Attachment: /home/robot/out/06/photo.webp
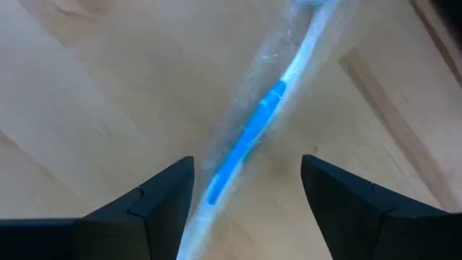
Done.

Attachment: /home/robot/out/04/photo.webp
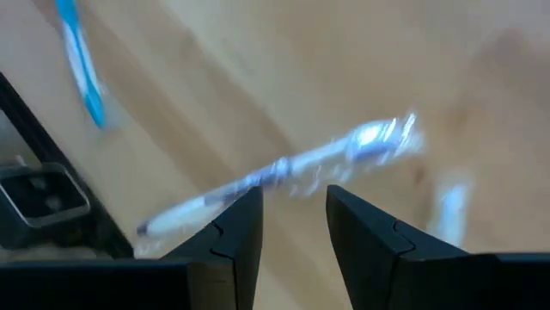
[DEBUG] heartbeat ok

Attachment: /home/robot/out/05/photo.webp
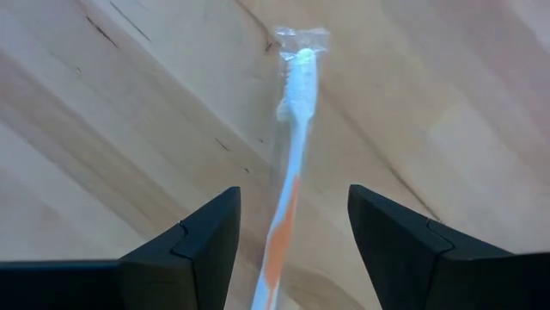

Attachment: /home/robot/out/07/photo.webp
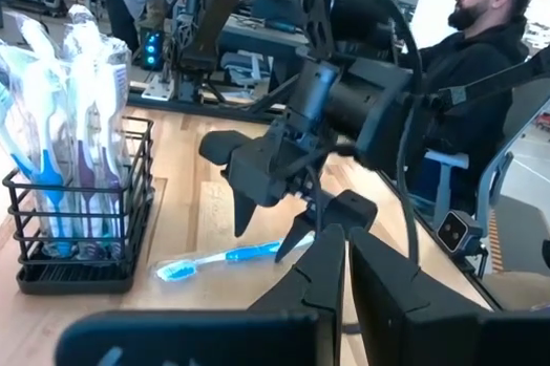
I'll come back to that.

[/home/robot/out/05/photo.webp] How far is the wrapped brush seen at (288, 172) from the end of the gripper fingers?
0.034 meters.
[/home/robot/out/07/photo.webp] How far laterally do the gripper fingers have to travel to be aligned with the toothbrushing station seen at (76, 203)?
0.186 meters left to line up with the toothbrushing station seen at (76, 203).
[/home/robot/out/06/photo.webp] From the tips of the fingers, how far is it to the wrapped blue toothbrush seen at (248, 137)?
roughly 0.014 meters
